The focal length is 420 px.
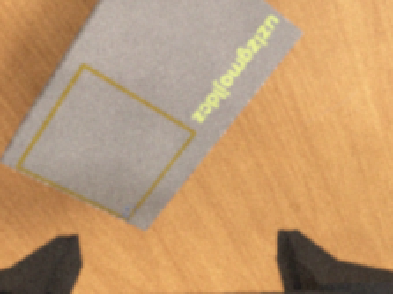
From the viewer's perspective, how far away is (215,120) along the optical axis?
171mm

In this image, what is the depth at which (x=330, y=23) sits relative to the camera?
0.20 m

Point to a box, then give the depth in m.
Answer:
(150, 79), 0.159 m

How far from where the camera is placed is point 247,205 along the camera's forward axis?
241mm

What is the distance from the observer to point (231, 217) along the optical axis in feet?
0.80

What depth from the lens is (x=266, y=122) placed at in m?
0.22

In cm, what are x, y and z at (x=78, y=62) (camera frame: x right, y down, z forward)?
(-4.2, -3.1, 15.2)

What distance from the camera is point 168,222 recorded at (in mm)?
239

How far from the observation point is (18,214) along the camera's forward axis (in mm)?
222

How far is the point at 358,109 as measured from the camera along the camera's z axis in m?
0.22

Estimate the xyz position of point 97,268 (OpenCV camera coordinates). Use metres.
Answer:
(-0.056, 0.069, 0.247)
